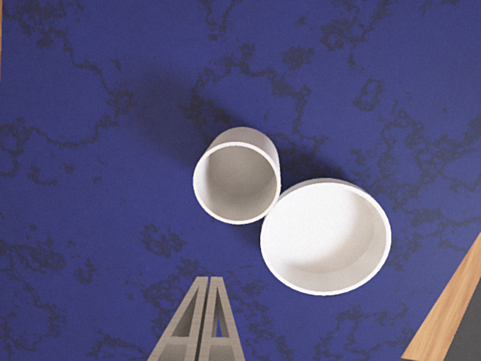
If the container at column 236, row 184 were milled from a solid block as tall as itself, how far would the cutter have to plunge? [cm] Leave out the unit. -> 5
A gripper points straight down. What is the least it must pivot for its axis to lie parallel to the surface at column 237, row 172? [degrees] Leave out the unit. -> 90
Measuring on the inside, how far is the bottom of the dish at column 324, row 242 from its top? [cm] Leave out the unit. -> 2
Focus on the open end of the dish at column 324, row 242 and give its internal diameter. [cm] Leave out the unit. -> 10
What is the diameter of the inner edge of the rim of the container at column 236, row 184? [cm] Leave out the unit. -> 6
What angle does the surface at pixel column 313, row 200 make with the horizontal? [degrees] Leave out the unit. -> 0
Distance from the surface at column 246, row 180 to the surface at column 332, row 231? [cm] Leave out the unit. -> 9
